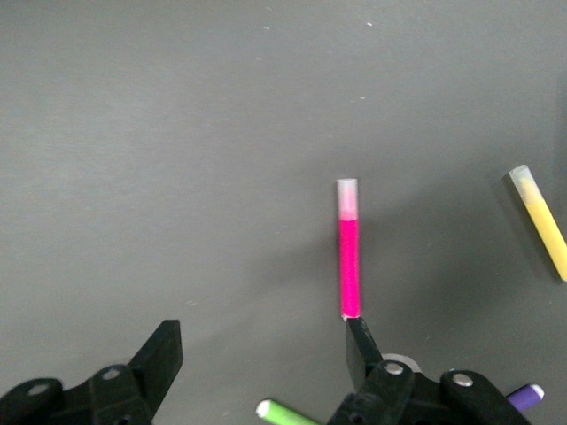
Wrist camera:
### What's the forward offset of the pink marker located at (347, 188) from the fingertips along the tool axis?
about 5.6 inches

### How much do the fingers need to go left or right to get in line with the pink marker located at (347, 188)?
right: 2.5 inches

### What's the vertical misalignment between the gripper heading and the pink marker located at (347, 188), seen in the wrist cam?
up: 2.9 inches

